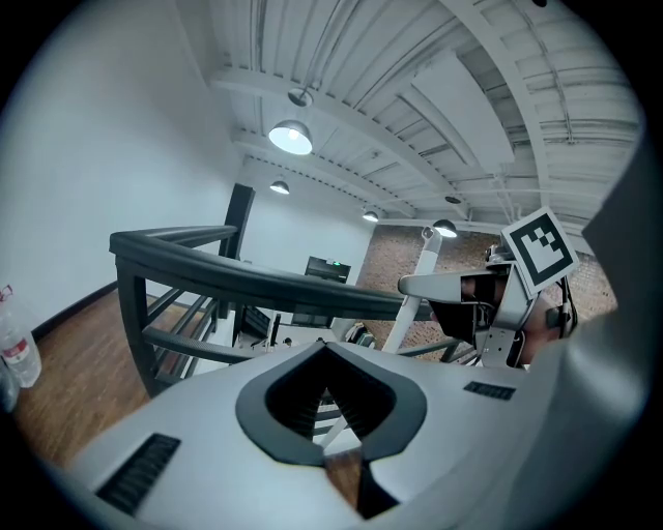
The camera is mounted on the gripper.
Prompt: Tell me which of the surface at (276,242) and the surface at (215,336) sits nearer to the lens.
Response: The surface at (215,336) is closer.

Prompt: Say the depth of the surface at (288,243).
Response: About 17.9 ft from the camera.

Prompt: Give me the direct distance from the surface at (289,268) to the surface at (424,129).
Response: Just about 17.7 ft.

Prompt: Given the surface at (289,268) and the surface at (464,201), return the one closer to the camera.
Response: The surface at (464,201) is in front.

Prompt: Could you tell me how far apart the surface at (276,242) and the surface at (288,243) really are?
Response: Close to 1.4 ft.

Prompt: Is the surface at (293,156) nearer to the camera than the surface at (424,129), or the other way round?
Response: The surface at (424,129) is in front.

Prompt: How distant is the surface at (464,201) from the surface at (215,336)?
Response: ~17.0 ft

